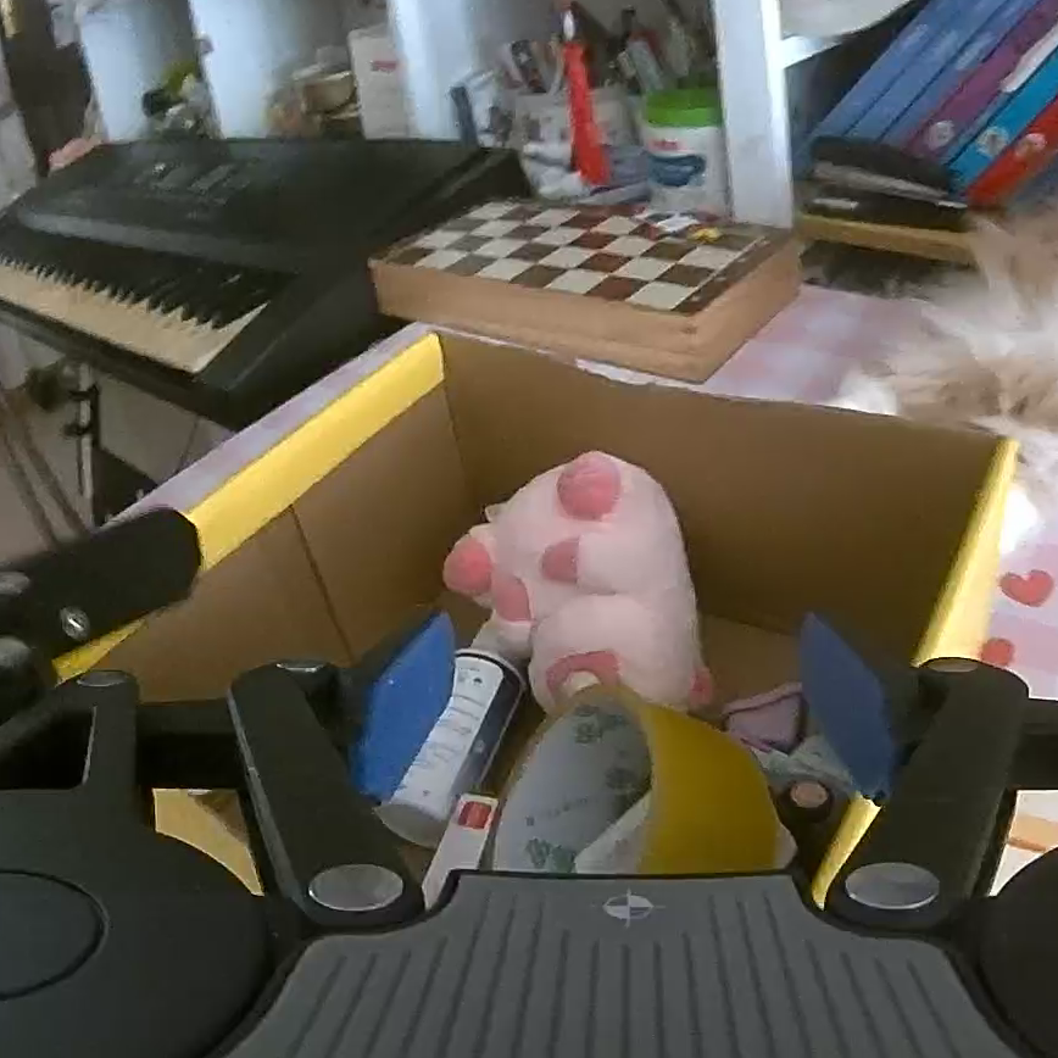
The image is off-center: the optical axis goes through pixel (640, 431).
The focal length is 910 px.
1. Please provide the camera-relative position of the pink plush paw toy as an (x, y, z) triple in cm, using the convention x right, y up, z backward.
(-1.4, -5.3, -29.7)
